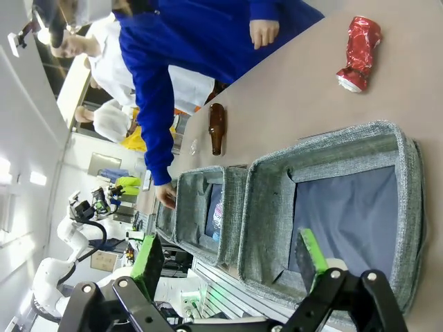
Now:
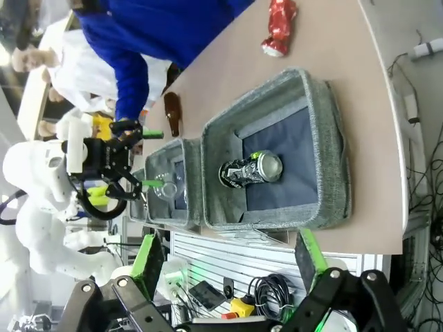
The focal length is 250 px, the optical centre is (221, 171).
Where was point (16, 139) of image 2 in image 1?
[54, 120]
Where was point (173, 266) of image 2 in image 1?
[192, 284]
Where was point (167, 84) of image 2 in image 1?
[214, 91]
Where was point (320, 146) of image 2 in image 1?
[403, 241]
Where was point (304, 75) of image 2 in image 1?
[401, 138]
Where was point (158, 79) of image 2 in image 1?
[204, 84]
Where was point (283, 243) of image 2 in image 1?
hidden
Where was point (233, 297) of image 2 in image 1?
out of view
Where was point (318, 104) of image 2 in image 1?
[411, 180]
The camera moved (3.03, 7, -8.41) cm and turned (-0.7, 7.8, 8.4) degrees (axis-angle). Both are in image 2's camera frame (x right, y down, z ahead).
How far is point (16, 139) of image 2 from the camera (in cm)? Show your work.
In image 1: (54, 120)
Lens distortion: too large to triangulate
Depth ≈ 350.5 cm
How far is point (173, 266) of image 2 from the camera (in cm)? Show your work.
In image 1: (192, 284)
Lens distortion: too large to triangulate
Depth ≈ 105.8 cm
